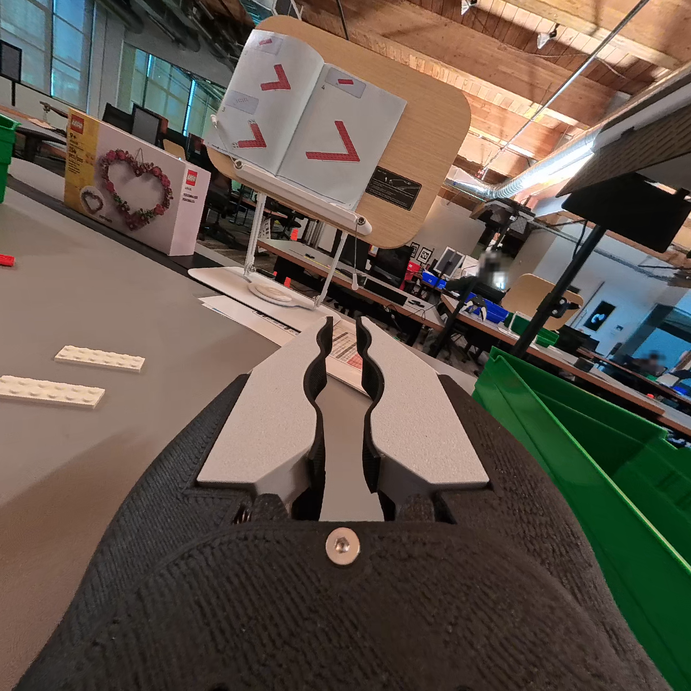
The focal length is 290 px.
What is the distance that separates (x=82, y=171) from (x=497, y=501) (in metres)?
0.650

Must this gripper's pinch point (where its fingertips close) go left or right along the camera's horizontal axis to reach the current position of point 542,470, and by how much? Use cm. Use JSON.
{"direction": "right", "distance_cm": 4.6}

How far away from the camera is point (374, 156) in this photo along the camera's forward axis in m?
0.404

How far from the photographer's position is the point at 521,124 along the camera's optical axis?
14.568ft

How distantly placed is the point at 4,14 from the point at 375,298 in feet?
25.620

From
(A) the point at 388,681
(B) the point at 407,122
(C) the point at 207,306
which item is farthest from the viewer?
(B) the point at 407,122

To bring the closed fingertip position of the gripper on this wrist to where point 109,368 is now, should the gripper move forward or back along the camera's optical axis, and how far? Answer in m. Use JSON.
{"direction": "forward", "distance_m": 0.057}

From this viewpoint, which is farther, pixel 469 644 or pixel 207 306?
pixel 207 306

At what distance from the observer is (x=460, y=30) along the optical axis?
11.003ft

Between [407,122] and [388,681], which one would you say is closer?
[388,681]

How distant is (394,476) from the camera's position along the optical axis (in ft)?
0.226

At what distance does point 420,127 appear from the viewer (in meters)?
0.401

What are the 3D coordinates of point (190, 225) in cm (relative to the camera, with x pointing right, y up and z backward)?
(-25.6, 19.9, -47.9)

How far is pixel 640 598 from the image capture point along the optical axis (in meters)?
0.109

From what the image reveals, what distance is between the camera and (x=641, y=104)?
1.122 ft

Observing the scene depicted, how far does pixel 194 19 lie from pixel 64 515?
7544 millimetres

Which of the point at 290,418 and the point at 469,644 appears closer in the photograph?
the point at 469,644

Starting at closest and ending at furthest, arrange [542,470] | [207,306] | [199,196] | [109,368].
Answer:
[542,470] → [109,368] → [207,306] → [199,196]

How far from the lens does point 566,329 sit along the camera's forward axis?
3.433 m

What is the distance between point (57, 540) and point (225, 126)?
1.641 ft

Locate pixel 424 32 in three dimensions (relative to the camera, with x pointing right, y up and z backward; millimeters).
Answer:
(932, 3704, -3436)

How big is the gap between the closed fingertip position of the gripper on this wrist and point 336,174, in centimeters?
34.0

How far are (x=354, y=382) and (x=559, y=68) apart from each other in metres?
4.947

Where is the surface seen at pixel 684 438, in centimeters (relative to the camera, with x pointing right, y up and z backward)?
(336.6, -92.3, -287.7)

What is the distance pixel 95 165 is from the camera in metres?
0.436

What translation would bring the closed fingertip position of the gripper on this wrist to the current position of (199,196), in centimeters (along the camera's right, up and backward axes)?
(-23.5, 22.7, -31.4)

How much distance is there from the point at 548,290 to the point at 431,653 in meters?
1.905
